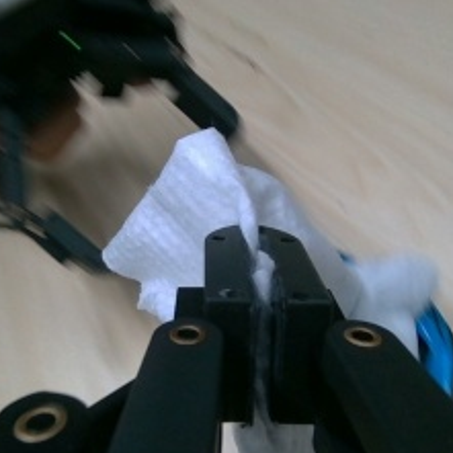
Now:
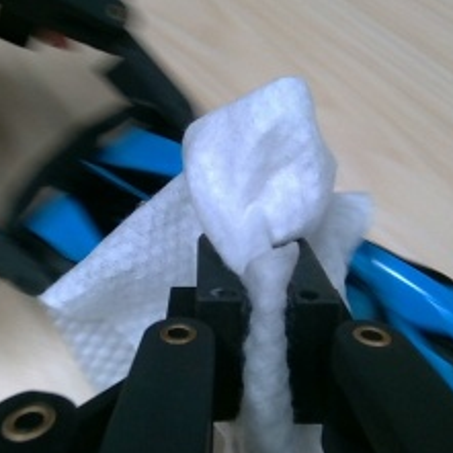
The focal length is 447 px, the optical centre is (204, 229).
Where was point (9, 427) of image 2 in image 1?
on the gripper
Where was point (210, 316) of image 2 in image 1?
on the gripper
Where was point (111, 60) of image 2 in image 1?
moved
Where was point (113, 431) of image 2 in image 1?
on the gripper
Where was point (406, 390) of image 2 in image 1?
on the gripper
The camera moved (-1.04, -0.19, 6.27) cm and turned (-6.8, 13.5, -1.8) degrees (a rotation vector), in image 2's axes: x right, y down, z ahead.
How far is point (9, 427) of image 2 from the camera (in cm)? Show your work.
Same point in image 1: it moves with the camera, so can't triangulate
Depth ≈ 5.3 cm
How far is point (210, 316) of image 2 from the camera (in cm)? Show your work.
Same point in image 1: it moves with the camera, so can't triangulate
Depth ≈ 7.5 cm
